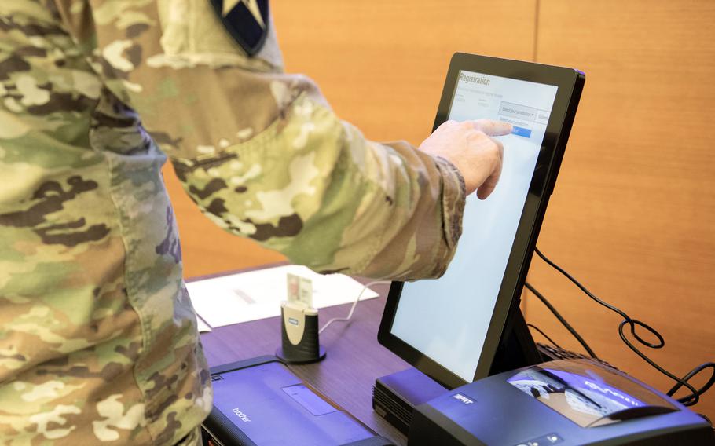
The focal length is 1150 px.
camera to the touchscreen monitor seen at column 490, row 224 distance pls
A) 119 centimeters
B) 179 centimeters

A)

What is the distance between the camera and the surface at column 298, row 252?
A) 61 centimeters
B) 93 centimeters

B)

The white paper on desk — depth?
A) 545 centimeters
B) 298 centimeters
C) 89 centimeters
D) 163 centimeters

D)

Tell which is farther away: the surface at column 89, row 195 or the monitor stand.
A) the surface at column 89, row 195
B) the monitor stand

B)

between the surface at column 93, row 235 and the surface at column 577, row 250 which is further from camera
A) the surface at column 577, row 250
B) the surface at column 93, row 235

A)

